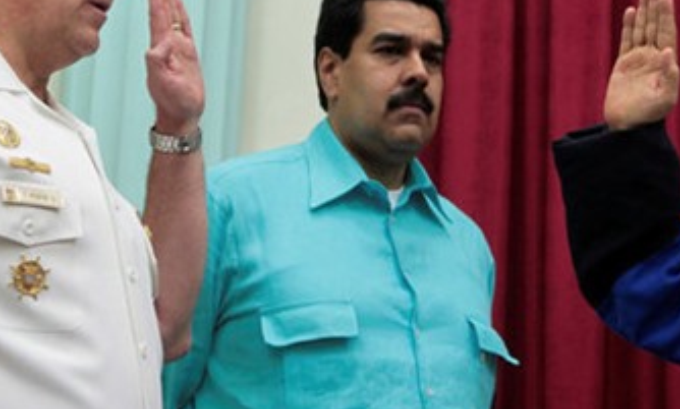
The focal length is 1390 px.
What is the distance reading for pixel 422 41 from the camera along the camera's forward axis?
2459 mm

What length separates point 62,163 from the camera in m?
1.63

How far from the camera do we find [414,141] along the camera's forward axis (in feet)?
7.73

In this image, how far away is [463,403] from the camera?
2193mm

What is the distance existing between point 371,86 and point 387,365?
1.71 feet

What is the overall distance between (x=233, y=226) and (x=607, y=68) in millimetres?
1149

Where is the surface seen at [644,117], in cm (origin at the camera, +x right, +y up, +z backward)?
(47, 14, -214)

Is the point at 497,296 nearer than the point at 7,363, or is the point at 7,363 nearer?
the point at 7,363

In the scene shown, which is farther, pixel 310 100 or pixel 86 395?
pixel 310 100

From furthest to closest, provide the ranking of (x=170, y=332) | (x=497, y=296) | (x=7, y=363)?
(x=497, y=296)
(x=170, y=332)
(x=7, y=363)

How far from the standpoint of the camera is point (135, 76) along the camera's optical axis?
10.9 feet

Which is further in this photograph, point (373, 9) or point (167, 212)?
point (373, 9)

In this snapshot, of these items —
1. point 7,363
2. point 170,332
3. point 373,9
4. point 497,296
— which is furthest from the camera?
point 497,296

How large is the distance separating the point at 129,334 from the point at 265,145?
5.92ft

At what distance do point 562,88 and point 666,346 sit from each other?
101 cm

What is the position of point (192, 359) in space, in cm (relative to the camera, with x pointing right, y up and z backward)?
(-23, -24, -221)

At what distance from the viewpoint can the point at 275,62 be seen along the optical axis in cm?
341

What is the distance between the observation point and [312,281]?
7.14 feet

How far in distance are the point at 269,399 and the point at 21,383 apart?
0.72 meters

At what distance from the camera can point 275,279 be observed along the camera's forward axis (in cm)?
219

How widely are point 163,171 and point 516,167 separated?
130cm

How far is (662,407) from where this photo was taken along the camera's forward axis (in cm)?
289

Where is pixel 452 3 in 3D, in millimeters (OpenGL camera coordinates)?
(255, 456, -3131)
